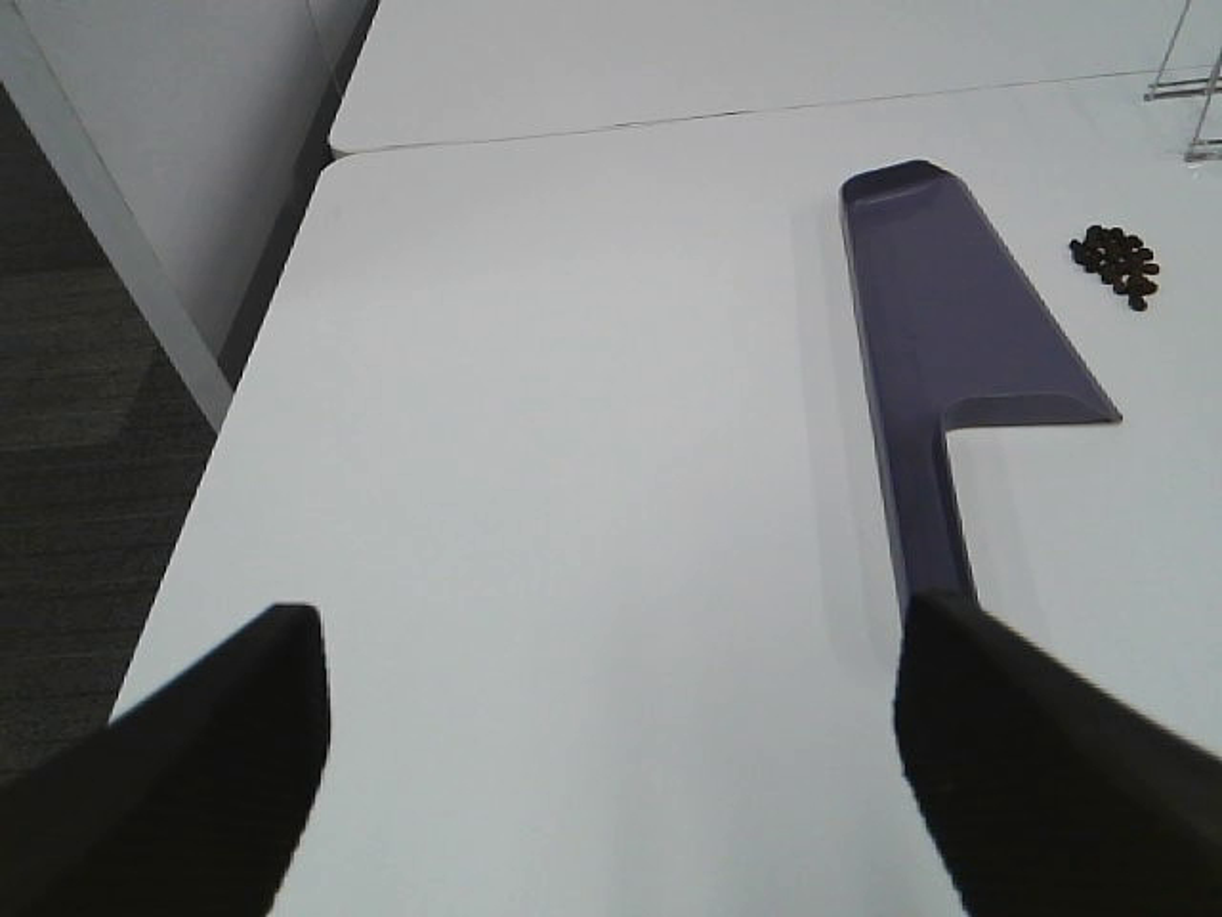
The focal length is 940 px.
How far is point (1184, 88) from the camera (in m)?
0.638
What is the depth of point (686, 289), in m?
0.555
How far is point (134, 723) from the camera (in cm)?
8.8
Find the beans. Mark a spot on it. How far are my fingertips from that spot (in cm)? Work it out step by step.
Where the fingertips would meet: pixel (606, 664), depth ≈ 12.1 cm
Beans: pixel (1116, 262), depth ≈ 52.7 cm
Forward = object depth - fingertip depth = 52.7 - 12.1 = 40.6 cm
Right of the fingertips ≈ 28.2 cm
Down from the fingertips ≈ -11.7 cm
Total distance = sqrt(forward^2 + right^2 + down^2) = sqrt(40.6^2 + 28.2^2 + (-11.7)^2) = 50.8 cm
